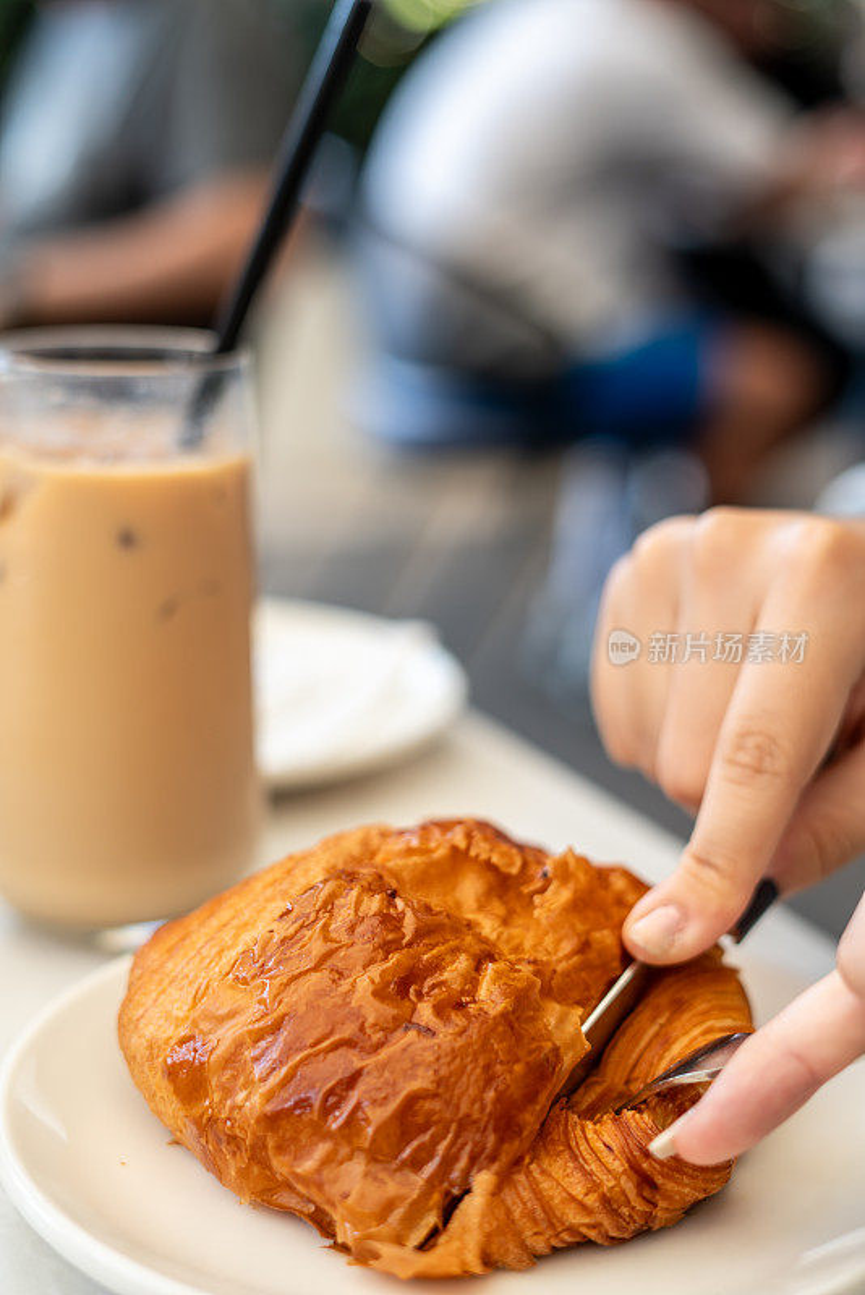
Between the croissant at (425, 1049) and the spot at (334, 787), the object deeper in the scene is the spot at (334, 787).
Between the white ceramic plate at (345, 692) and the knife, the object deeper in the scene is the white ceramic plate.
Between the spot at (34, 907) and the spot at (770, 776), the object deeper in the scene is the spot at (34, 907).
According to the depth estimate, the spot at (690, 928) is 470 millimetres from the camera.
